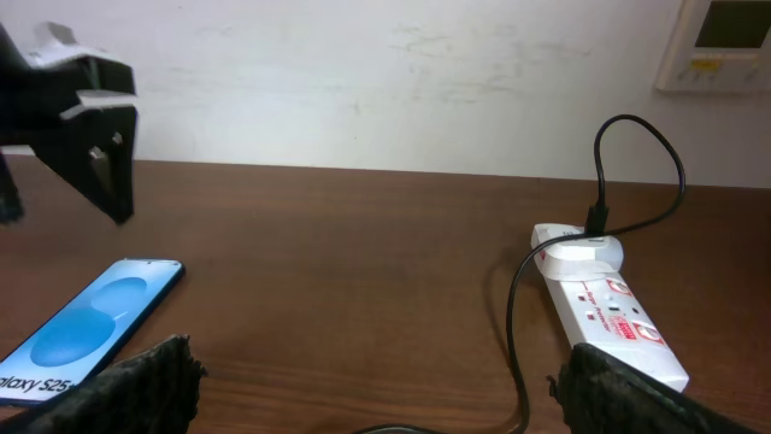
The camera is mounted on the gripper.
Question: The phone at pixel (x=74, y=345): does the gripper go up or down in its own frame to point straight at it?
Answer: down

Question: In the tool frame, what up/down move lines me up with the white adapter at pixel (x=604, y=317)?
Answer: 130 mm down

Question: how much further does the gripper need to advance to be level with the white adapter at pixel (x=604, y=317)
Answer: 176 mm

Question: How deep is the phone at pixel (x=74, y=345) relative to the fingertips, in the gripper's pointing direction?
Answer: 157 mm

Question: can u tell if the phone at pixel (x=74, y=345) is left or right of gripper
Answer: left

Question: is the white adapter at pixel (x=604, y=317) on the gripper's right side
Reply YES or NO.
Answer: YES

